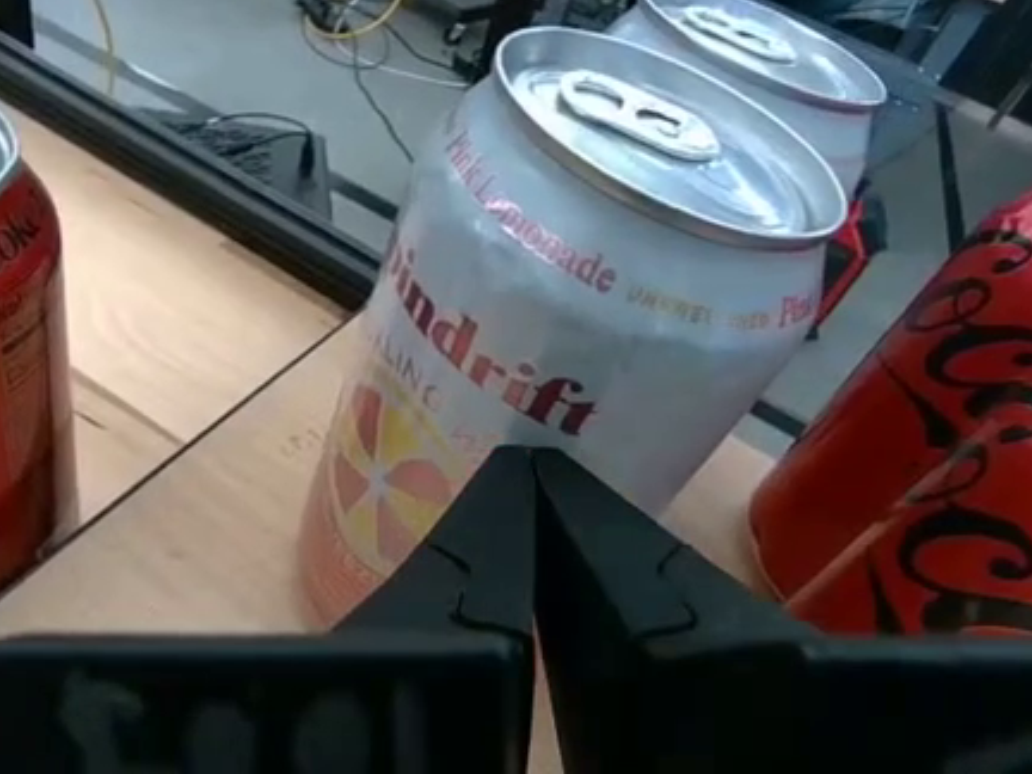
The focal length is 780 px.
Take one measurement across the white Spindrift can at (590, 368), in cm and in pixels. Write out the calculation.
True size ≈ 5.8 cm
Edge pixels: (375, 288), (733, 422)
Size in pixels = sqrt((733 - 375)^2 + (422 - 288)^2) = 382 px
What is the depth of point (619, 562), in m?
0.071
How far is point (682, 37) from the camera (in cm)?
15.4
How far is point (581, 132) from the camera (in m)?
0.105
